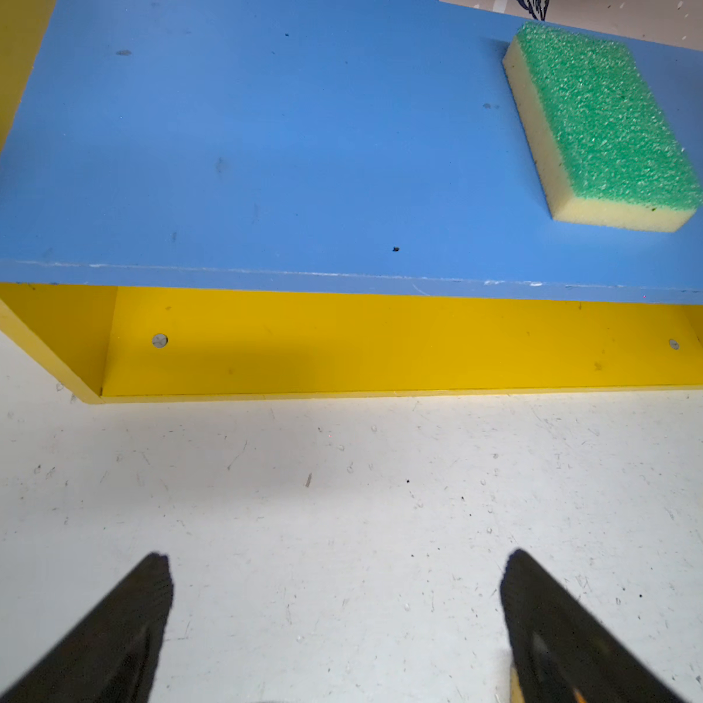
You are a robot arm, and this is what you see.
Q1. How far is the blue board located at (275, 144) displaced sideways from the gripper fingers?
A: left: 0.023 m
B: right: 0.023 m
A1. A

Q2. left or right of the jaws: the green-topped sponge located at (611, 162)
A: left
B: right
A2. B

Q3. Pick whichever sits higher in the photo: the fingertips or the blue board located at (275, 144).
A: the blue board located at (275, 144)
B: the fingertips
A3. A

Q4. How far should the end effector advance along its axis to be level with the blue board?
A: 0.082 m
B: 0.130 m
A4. B

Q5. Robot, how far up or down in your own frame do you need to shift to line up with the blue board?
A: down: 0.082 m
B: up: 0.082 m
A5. B

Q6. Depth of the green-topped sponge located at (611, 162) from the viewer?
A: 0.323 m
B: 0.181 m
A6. B

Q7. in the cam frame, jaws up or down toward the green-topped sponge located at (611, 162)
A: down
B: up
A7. B

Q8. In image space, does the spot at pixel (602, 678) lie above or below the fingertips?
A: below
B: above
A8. A

